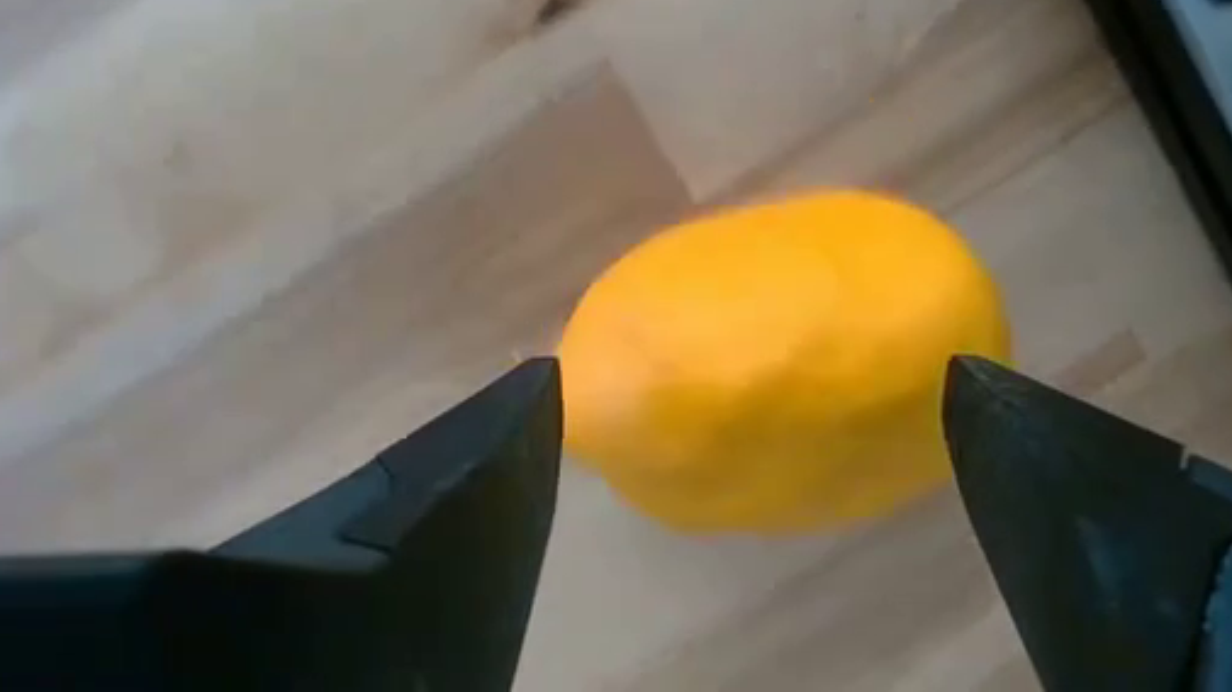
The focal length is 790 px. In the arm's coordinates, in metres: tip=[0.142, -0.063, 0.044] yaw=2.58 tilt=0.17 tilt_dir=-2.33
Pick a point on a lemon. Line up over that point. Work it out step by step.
Lemon: pixel (782, 356)
Where the gripper would land: (752, 344)
Error right in the image ≈ 0.005 m
Error up in the image ≈ -0.002 m
Image right, in the arm's axes = (cos(yaw), sin(yaw)) = (cos(2.58), sin(2.58)) = (-0.846, 0.533)
Image up, in the arm's axes = (-sin(yaw), cos(yaw)) = (-0.533, -0.846)
Move = error right × image right + error up × image up = 0.005 × (-0.846, 0.533) + (-0.002) × (-0.533, -0.846) = (-0.003, 0.004) m
Target = tip + move = (0.142, -0.063) + (-0.003, 0.004) = (0.139, -0.059) m
Length of the move = √((-0.003)² + 0.004²) = 0.005 m
Lined up to begin with (within 0.02 m)? 0.005 < 0.02, so yes
